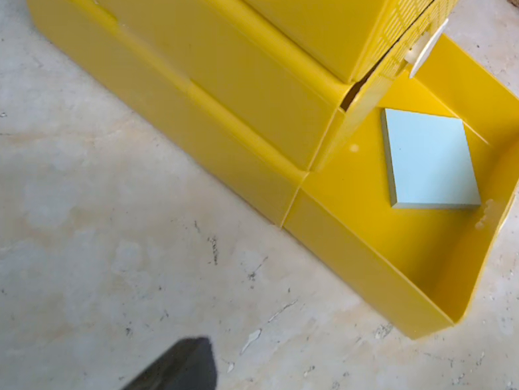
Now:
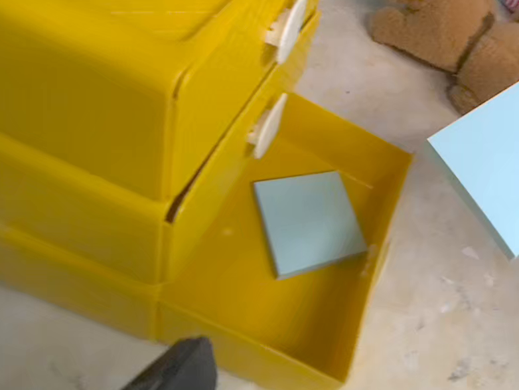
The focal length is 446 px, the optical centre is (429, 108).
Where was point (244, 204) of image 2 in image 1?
[373, 126]
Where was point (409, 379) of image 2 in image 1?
[502, 343]
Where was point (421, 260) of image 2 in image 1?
out of view
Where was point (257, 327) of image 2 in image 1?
[369, 244]
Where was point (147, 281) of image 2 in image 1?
[298, 165]
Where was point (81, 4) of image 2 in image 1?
out of view
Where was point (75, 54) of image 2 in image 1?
out of view
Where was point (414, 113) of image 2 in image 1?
out of view
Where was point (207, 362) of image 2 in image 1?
on the gripper
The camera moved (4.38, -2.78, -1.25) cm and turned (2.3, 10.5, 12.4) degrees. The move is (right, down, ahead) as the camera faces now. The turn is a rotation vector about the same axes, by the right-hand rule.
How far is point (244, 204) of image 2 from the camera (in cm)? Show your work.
Match in image 1: (373, 126)
Lens distortion: small, but non-square pixels can throw off triangulation
Estimated depth ≈ 36.2 cm
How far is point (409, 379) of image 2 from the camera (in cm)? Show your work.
Match in image 1: (502, 343)
Lens distortion: small, but non-square pixels can throw off triangulation
Estimated depth ≈ 33.5 cm
